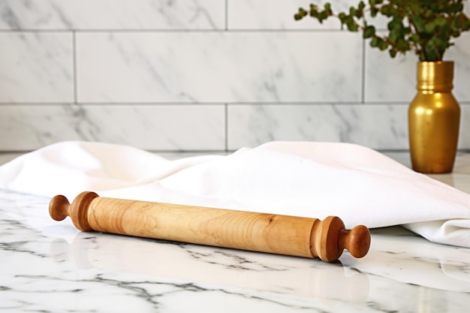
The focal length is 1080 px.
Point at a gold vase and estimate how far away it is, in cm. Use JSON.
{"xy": [434, 119], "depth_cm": 158.0}
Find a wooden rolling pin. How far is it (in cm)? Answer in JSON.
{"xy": [213, 227], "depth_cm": 111.6}
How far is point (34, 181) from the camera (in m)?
1.38
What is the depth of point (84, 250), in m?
1.13
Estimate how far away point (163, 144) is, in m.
1.88
